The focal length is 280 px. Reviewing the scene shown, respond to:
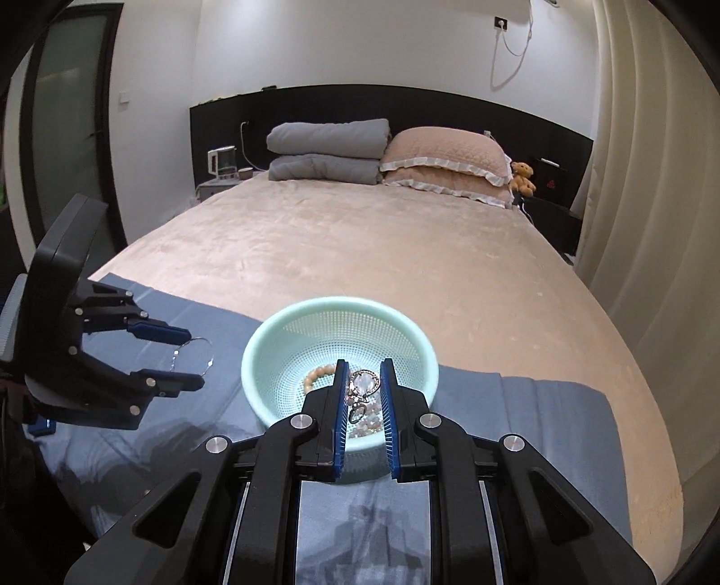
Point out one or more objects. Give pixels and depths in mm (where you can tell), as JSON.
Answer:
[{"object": "small silver ring charm", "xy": [360, 396]}, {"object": "teddy bear", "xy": [522, 176], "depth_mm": 1333}, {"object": "basket", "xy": [270, 338], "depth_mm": 317}]

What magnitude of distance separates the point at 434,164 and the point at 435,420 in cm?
135.9

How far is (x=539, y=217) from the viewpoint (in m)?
1.280

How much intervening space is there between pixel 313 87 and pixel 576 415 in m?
1.967

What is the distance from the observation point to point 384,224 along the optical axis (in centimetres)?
80.6

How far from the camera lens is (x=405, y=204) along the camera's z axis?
1016 millimetres

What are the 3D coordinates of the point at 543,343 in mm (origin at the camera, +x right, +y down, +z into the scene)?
(330, 77, 410)

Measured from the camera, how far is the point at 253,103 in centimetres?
148.0

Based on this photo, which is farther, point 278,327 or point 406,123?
point 406,123

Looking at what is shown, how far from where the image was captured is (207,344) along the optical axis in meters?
0.378

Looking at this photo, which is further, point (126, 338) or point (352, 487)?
point (126, 338)

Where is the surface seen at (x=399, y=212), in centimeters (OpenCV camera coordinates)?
(14.2, -30.5, 92.1)

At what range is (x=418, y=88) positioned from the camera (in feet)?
4.144

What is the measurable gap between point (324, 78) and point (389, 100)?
1.537 ft

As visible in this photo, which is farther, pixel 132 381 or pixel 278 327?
pixel 278 327

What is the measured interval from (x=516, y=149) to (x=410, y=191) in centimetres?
82.7

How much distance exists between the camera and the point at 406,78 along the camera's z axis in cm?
126.7

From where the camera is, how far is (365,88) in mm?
1324
